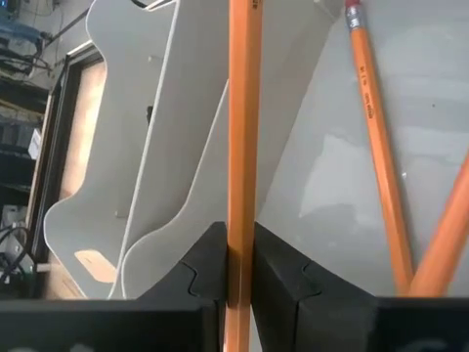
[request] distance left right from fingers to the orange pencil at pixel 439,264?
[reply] 67 millimetres to the right
